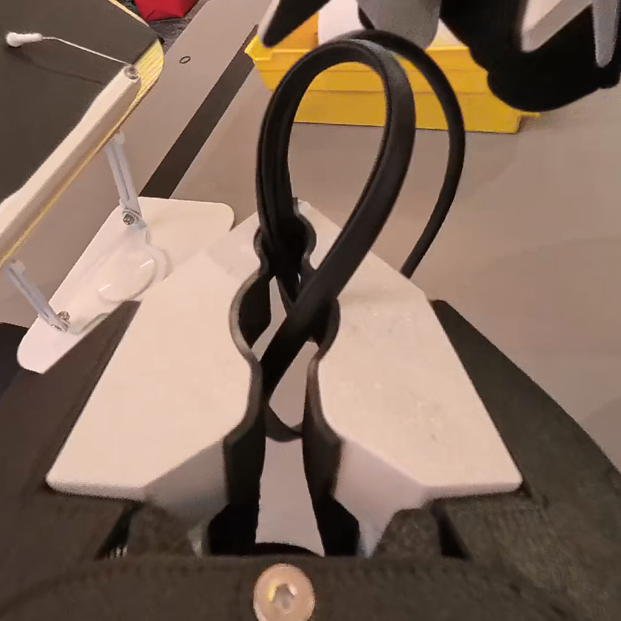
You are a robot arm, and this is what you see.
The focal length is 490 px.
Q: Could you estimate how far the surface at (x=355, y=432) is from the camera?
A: 73 millimetres
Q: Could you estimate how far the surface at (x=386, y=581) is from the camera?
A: 54 millimetres
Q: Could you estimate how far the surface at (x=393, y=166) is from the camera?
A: 85 millimetres
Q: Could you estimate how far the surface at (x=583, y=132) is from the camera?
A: 457 millimetres
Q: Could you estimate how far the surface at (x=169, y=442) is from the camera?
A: 71 millimetres
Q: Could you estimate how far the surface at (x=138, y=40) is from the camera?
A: 402 millimetres
